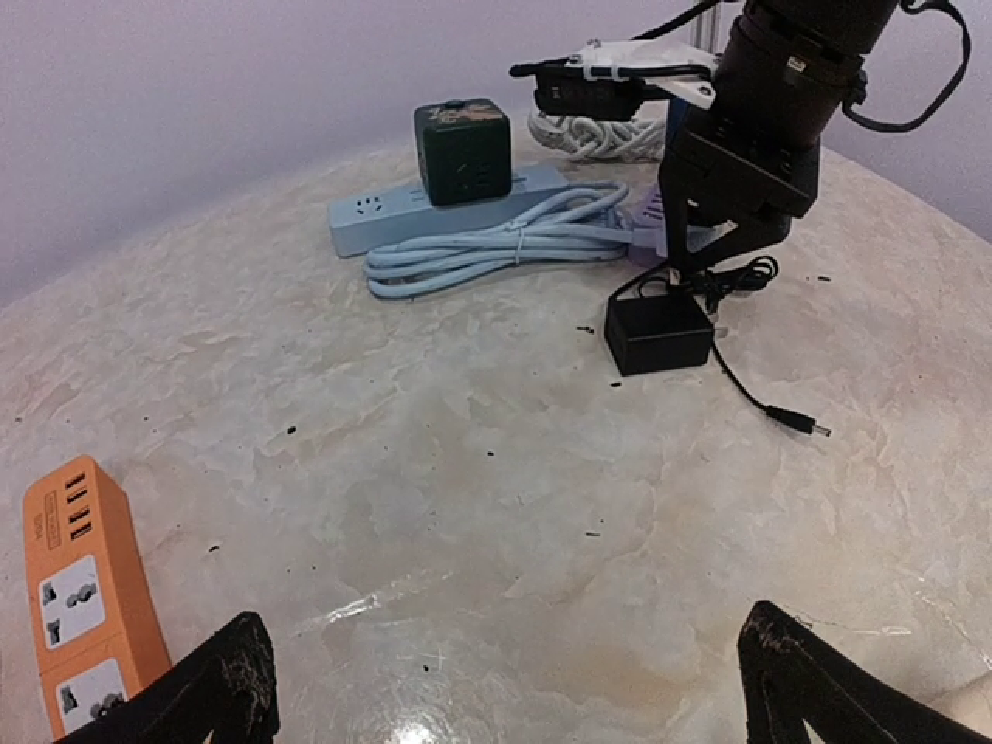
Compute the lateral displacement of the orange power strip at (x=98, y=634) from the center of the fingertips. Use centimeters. left: 15.0
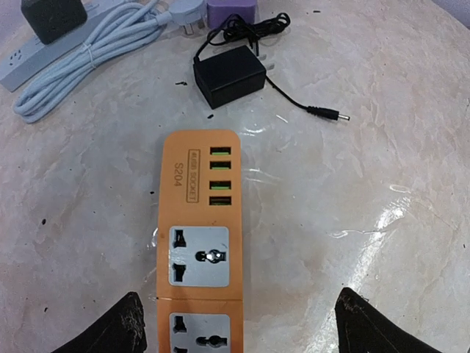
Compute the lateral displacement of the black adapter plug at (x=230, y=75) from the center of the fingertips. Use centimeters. left: 0.4
